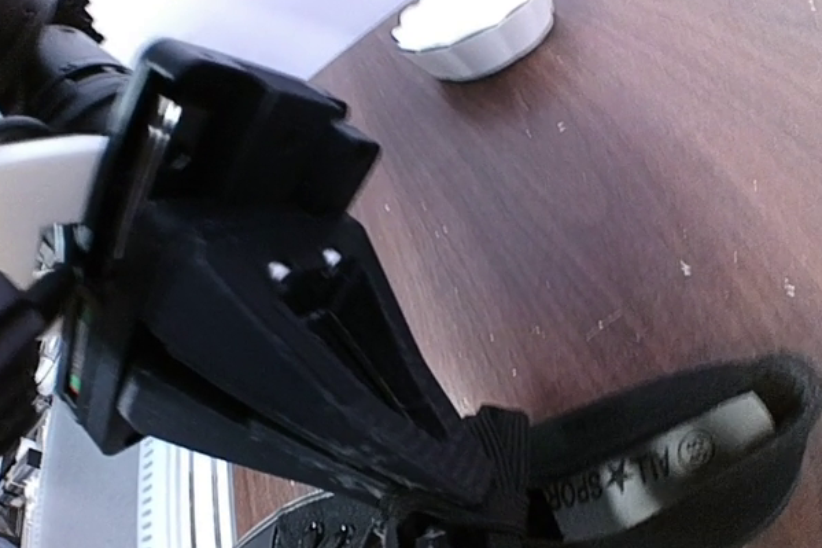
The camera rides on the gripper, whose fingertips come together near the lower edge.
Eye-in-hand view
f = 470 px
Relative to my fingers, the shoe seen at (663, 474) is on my right.
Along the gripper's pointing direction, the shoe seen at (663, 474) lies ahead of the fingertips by 3.1 cm.
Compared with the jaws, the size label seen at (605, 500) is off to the right.
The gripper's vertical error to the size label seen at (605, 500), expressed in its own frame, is 3.2 cm down.
